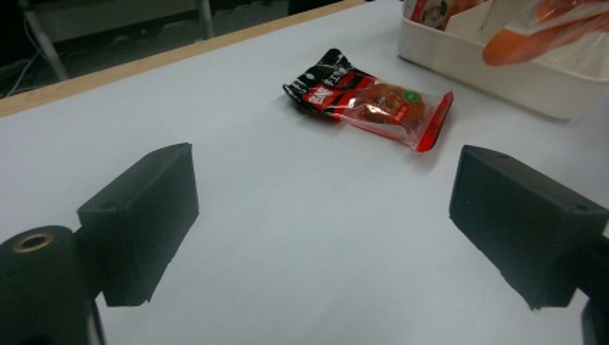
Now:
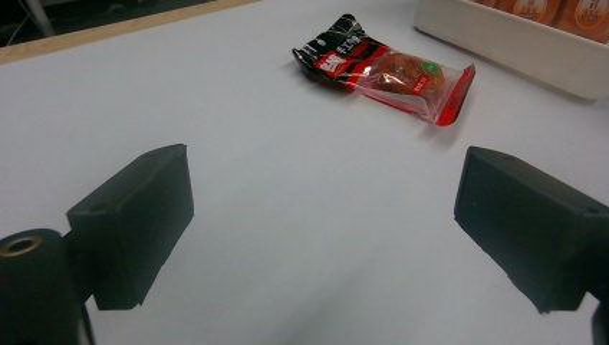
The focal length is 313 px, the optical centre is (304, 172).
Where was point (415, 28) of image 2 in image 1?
[401, 56]
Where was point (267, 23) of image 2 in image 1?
[261, 59]
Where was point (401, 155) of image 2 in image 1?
[384, 181]
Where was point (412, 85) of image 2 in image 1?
[394, 114]
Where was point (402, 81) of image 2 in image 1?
[384, 111]
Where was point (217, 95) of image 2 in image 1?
[214, 131]
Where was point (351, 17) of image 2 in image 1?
[337, 51]
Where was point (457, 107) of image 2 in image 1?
[436, 132]
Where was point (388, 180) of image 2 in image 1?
[372, 205]
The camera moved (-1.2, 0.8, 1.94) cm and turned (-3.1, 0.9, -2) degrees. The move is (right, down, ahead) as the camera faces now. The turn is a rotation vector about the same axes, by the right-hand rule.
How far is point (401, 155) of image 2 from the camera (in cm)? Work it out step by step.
In image 1: (384, 181)
Lens distortion: small
Corrected for the turn = (384, 181) rotated by (3.1, -0.9, 2) degrees = (379, 167)
Shift in x = 379 − 401 = -22 px
Pixels from centre = 379 − 304 = 75 px
Depth = (focal length × move right − pixels from centre × move ahead) ÷ shift = (313 × (-1.2) − 75 × 1.94) ÷ (-22) = (-375.6 − 145.5) ÷ (-22) = -521.1 ÷ (-22) = 23.7 cm
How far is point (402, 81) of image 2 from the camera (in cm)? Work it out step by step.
In image 1: (384, 111)
Lens distortion: small
Corrected for the turn = (384, 111) rotated by (3.1, -0.9, 2) degrees = (382, 96)
Shift in x = 382 − 402 = -20 px
Pixels from centre = 382 − 304 = 78 px
Depth = (focal length × move right − pixels from centre × move ahead) ÷ shift = (313 × (-1.2) − 78 × 1.94) ÷ (-20) = (-375.6 − 151.32) ÷ (-20) = -526.92 ÷ (-20) = 26.3 cm
